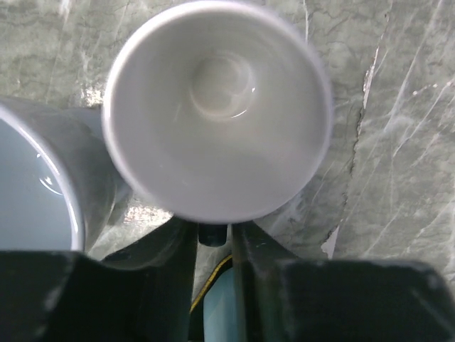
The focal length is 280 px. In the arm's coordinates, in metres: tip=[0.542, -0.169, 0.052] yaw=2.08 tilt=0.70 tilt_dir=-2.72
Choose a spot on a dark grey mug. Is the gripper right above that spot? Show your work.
Dark grey mug: pixel (62, 185)
Going straight down, the gripper lands at: (214, 190)
Offset right in the image: about -0.048 m
Offset up in the image: about 0.025 m
Image right, in the arm's axes = (cos(yaw), sin(yaw)) = (cos(2.08), sin(2.08)) = (-0.487, 0.873)
Image up, in the arm's axes = (-sin(yaw), cos(yaw)) = (-0.873, -0.487)
Move = offset right * image right + offset up * image up = -0.048 * (-0.487, 0.873) + 0.025 * (-0.873, -0.487) = (0.002, -0.054) m
Goal = tip + move = (0.542, -0.169) + (0.002, -0.054) = (0.544, -0.223) m
Distance to move = sqrt(0.002^2 + (-0.054)^2) = 0.054 m
Lined up (within 0.02 m)? 0.054 >= 0.02, so no
